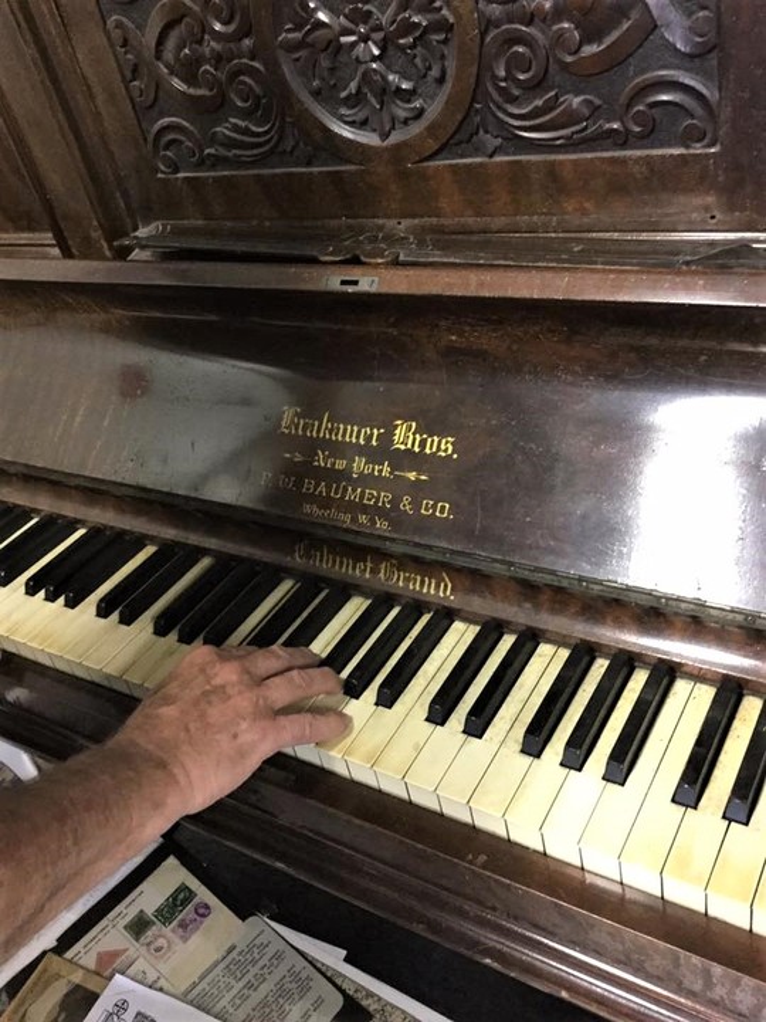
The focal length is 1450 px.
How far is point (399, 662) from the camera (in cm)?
98.2
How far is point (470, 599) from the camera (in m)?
0.991
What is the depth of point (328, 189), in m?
0.994
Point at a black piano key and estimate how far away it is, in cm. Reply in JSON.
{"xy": [708, 744], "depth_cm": 87.1}
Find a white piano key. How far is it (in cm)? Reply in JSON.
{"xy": [660, 804], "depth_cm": 86.3}
